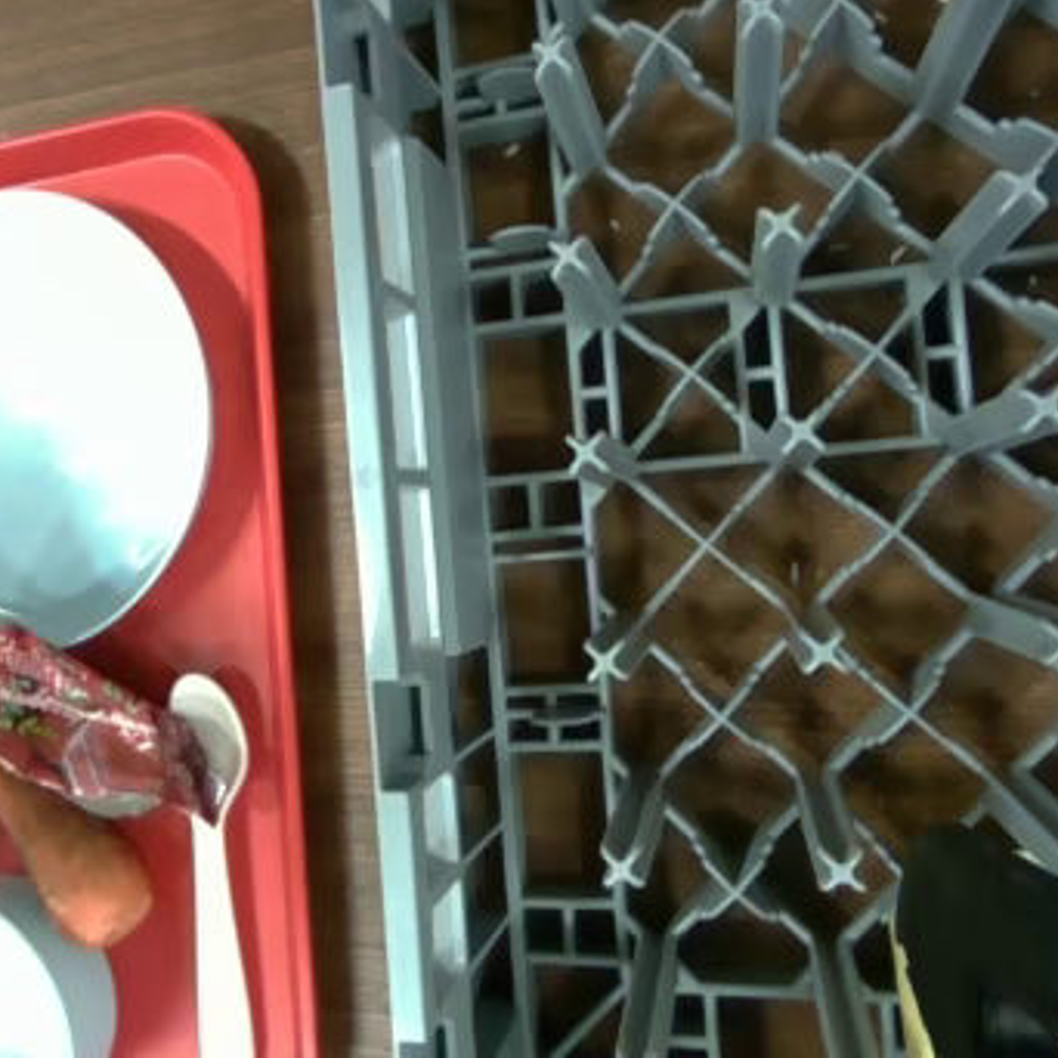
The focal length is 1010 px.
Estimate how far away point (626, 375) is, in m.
0.333
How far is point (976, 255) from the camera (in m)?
0.286
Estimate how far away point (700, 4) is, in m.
0.330
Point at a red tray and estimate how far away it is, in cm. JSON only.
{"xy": [156, 165], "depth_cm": 39.9}
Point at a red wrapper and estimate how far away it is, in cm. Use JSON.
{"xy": [66, 728], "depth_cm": 35.7}
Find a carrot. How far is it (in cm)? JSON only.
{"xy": [94, 883], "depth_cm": 36.7}
